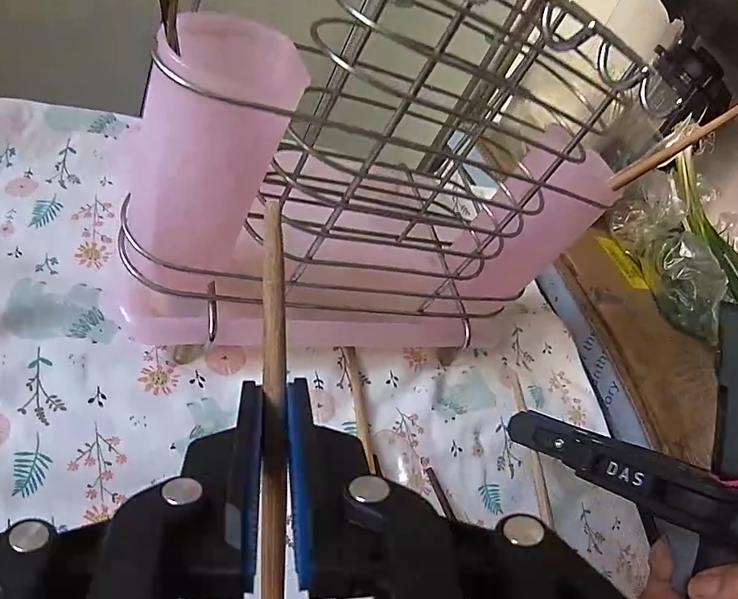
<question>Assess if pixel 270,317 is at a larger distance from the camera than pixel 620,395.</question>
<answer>no</answer>
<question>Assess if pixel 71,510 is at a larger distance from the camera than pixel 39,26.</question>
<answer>no</answer>
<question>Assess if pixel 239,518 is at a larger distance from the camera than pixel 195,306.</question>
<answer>no</answer>
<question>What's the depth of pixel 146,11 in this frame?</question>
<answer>76.1 cm</answer>
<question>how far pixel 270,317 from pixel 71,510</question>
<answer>14.8 cm</answer>
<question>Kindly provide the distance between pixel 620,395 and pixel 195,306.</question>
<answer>40.3 cm</answer>
